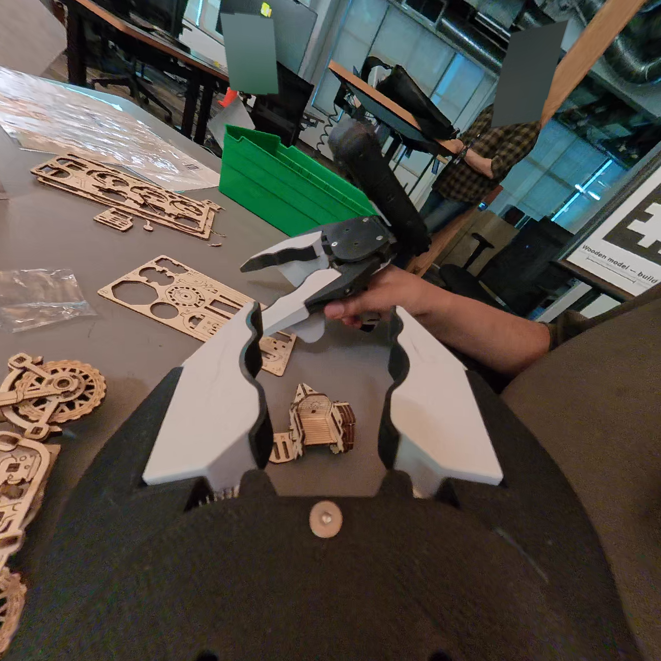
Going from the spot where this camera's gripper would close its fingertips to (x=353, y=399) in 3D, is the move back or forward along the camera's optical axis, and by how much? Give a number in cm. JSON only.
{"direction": "forward", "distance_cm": 13.1}

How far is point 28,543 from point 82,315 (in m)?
0.145

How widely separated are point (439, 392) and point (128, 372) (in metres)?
0.207

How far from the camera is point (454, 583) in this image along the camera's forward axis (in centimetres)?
4.3

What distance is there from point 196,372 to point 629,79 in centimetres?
457.4

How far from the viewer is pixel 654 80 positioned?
2529 mm

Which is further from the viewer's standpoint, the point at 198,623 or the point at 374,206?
the point at 374,206

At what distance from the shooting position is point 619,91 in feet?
9.393

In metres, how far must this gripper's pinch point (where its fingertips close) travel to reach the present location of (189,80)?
2.963

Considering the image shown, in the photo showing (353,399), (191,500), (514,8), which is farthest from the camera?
(514,8)

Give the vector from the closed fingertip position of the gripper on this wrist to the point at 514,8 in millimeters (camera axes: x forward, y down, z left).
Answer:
(3348, -4051, -2327)

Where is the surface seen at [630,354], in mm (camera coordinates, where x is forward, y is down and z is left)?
(206, 18, -223)

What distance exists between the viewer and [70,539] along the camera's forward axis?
0.051m

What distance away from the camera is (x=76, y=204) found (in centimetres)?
29.1

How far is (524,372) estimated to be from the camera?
0.909ft

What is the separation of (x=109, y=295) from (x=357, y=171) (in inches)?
8.72

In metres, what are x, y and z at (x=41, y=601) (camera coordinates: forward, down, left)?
(0.044, 0.043, 0.046)

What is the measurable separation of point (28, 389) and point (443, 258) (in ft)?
13.988

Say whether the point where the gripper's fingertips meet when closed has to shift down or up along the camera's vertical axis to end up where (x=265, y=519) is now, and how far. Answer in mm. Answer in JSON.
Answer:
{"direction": "down", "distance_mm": 49}

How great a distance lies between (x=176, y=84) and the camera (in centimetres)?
416.0

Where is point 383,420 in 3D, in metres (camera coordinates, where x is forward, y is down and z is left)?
(0.083, 0.027, -0.016)

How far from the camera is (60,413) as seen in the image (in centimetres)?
13.4

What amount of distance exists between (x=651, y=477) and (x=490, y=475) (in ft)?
0.553

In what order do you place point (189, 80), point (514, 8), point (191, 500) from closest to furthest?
point (191, 500) → point (189, 80) → point (514, 8)

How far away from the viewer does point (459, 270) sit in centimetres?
192.4

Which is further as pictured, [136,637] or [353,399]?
[353,399]

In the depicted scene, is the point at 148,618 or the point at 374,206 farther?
the point at 374,206
